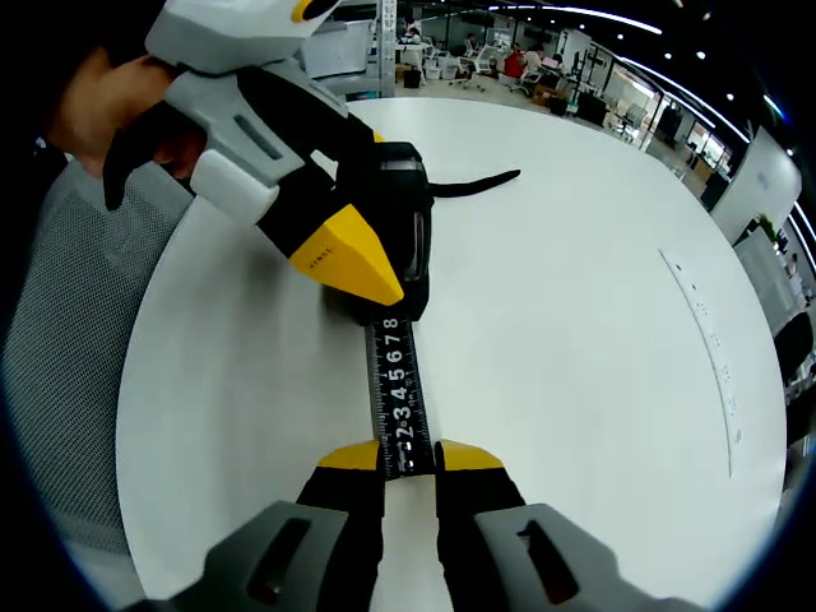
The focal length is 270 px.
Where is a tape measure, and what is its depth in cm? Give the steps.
Pixel: (398, 402)
Opposite edges: (372, 398), (421, 389)
Span in the image = sqrt((421 - 372)**2 + (398 - 389)**2) = 50 px
Real span ~ 2.3 cm
Depth = focal length * real span / span in the image = 270 * 2.3 / 50 = 12.4 cm
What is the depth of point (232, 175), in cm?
6.1
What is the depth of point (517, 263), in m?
0.19
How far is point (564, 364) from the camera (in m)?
0.15
